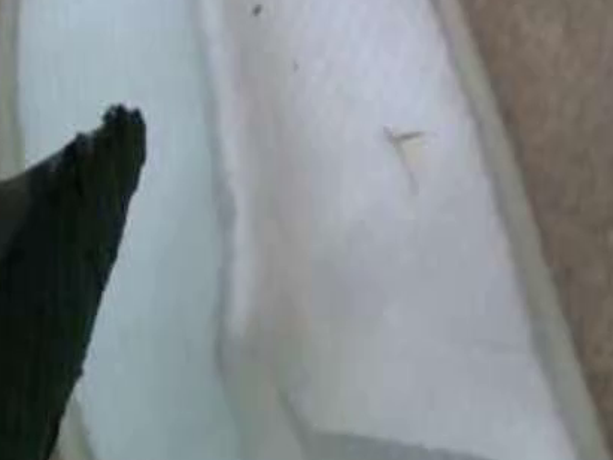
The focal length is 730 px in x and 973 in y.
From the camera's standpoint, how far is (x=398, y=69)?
152 millimetres

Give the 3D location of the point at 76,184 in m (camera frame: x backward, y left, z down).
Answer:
(-0.107, 0.032, -0.005)

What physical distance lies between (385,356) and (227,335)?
1.19 inches

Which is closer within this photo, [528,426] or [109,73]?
[528,426]

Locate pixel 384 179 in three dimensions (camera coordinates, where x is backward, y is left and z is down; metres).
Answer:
(-0.147, -0.016, -0.008)

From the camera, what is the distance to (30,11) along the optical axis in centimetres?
17.9

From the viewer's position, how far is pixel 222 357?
5.70 inches

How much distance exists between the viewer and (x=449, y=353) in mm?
140

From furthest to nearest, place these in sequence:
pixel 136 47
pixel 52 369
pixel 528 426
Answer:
pixel 136 47, pixel 528 426, pixel 52 369

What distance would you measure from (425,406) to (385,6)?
2.51 inches

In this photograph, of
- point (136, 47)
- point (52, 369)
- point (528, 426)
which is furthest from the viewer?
point (136, 47)

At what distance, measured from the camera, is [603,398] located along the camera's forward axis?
15.3cm

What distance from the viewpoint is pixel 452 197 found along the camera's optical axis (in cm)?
14.6

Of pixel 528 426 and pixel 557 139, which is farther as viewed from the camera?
pixel 557 139

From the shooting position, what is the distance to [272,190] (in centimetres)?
14.9

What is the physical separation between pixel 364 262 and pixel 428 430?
2.7 centimetres

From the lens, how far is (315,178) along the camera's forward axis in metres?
0.149

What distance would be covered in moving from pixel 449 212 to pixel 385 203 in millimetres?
13

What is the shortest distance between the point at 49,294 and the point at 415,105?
0.263ft

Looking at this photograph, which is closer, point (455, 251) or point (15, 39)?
point (455, 251)

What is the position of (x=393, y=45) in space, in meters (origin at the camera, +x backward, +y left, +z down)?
(-0.153, -0.019, -0.030)

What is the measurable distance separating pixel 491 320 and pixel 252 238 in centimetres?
4.8

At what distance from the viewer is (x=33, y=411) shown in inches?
3.68
